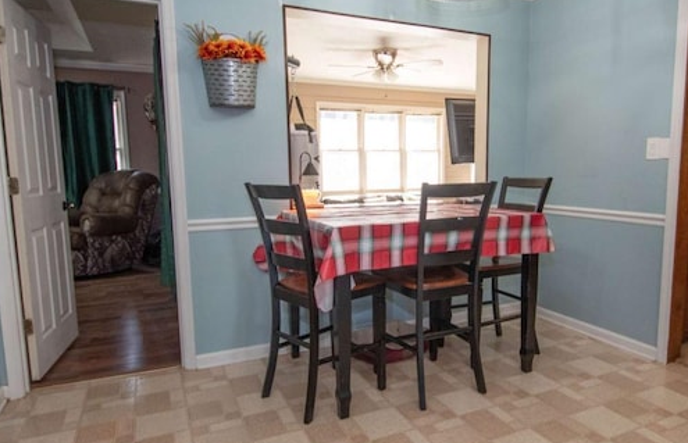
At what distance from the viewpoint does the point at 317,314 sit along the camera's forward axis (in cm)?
207

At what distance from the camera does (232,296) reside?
2.70 meters

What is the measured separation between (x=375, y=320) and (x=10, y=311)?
175 centimetres

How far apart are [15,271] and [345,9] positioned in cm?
222

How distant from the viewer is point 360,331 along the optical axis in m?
3.02

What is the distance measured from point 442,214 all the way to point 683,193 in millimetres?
1285

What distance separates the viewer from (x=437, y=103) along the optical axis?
8038 millimetres

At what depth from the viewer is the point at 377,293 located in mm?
2240

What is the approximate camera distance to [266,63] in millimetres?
2614

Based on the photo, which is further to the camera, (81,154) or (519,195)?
(81,154)

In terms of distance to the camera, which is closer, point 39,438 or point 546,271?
point 39,438

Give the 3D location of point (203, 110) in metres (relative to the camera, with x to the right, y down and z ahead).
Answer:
(-0.74, -0.59, 2.53)

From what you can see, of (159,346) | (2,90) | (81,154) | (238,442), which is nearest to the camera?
(238,442)

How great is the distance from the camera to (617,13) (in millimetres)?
2628

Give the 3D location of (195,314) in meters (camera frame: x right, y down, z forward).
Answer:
(-0.81, 0.51, 2.64)

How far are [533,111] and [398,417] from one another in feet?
7.76

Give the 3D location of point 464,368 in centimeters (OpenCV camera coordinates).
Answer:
(66, 80, 250)

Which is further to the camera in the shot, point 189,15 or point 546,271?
point 546,271

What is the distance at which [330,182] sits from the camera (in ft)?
25.3

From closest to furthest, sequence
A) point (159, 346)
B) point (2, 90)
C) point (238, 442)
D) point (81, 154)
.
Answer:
point (238, 442)
point (2, 90)
point (159, 346)
point (81, 154)

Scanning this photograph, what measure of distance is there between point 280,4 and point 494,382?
233 centimetres

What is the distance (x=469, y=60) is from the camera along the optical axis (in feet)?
18.6

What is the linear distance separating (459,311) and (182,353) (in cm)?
185
